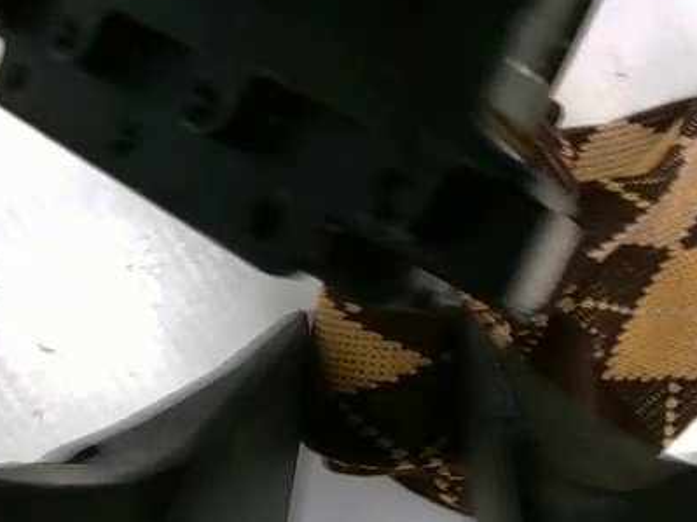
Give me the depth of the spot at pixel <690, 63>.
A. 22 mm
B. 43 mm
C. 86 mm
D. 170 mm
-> D.
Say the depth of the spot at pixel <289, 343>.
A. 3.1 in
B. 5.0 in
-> B.
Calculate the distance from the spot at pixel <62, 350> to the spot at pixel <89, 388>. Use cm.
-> 1.1 cm
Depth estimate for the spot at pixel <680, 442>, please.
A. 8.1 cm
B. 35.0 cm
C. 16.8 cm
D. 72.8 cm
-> C.
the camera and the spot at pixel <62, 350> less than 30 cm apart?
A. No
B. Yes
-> B.
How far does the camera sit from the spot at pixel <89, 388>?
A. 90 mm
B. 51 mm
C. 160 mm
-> C.
